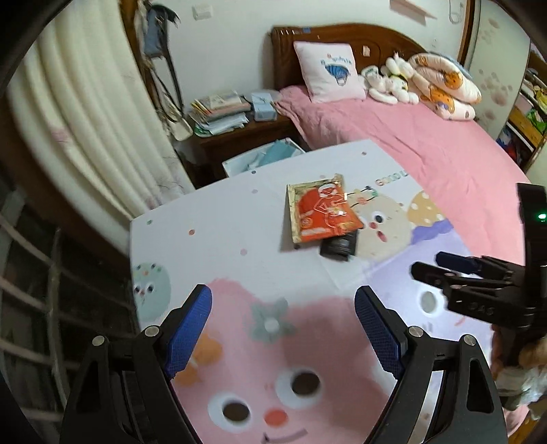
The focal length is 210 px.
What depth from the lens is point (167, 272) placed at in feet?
1.222

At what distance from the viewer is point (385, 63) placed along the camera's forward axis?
1.068 m

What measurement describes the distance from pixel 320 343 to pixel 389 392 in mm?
164

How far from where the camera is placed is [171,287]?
0.357 meters

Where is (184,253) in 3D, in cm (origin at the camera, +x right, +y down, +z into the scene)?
(-19.6, 4.2, 39.3)

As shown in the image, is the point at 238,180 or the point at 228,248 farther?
the point at 238,180

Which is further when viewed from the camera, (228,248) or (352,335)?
(228,248)

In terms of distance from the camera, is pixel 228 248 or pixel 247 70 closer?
pixel 228 248

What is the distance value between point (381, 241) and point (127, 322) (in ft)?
2.690

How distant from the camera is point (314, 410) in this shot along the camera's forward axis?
0.247 meters

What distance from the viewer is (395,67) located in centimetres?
101.9

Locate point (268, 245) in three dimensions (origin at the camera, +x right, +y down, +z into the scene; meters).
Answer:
(-0.026, 0.024, 0.400)

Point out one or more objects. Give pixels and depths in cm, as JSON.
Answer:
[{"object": "nightstand", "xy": [239, 136], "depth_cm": 91.6}, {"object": "cartoon tablecloth", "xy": [239, 239], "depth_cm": 40.8}]

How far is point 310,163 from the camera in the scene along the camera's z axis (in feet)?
1.680

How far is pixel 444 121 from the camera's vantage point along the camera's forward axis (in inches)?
42.63

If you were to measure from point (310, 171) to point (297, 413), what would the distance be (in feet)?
1.659

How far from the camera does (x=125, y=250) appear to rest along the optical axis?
0.477m

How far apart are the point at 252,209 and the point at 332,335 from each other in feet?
0.957
